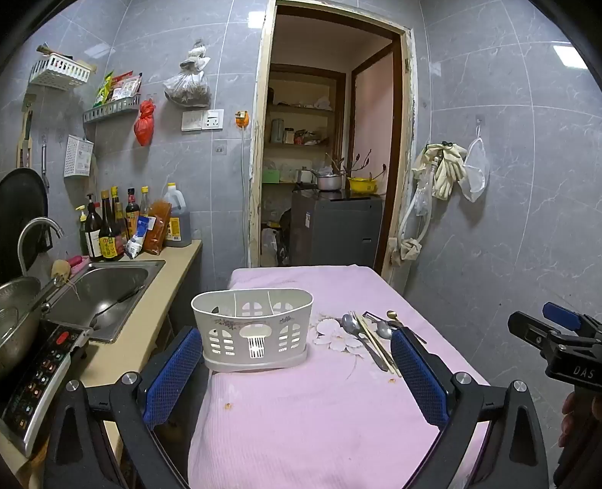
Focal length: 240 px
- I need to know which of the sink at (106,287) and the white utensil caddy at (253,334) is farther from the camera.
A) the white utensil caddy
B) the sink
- B
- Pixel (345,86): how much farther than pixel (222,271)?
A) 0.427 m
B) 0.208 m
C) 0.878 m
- C
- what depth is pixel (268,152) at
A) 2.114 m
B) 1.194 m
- A
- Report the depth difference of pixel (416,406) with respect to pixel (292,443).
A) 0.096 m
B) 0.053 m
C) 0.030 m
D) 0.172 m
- B
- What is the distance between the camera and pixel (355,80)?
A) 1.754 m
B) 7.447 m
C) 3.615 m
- A
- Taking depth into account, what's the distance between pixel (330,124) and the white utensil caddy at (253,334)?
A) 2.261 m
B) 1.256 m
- A
